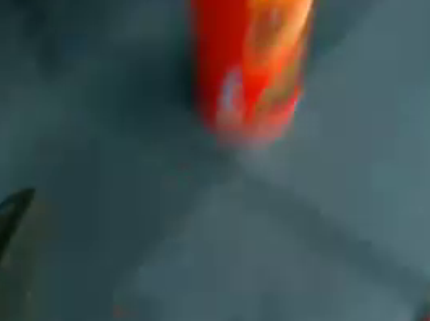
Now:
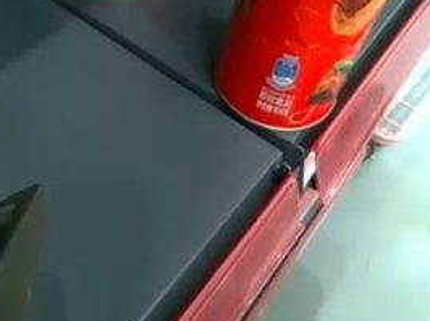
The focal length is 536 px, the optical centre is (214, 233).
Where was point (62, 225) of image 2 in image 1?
out of view
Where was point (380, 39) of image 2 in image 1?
out of view
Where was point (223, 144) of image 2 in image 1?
[367, 303]
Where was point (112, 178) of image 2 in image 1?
out of view
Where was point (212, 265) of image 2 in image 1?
out of view
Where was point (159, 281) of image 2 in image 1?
out of view
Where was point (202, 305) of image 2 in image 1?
out of view
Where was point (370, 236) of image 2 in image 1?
out of view
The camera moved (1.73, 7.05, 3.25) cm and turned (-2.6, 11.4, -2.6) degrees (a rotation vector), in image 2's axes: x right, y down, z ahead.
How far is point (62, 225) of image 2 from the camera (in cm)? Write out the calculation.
Match in image 1: out of view, so can't triangulate
Estimated depth ≈ 23.0 cm
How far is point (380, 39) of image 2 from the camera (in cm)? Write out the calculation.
Match in image 1: out of view, so can't triangulate
Estimated depth ≈ 32.2 cm
